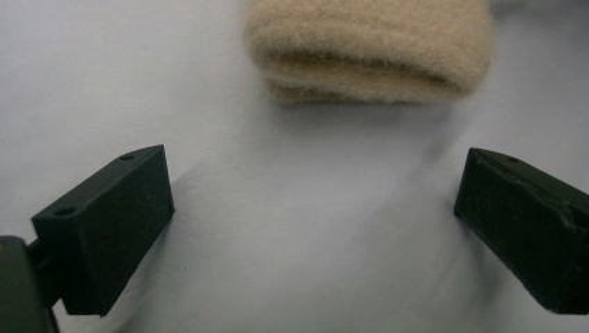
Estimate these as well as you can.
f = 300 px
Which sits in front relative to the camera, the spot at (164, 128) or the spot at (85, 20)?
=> the spot at (164, 128)
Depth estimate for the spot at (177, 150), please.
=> around 10.7 centimeters
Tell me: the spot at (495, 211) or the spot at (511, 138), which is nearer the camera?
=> the spot at (495, 211)
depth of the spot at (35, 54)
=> around 12.2 centimeters
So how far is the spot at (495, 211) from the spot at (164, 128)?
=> around 10.6 centimeters
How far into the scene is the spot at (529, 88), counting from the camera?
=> around 12.1 centimeters
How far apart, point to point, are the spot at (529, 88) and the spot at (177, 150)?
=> around 14.0 centimeters
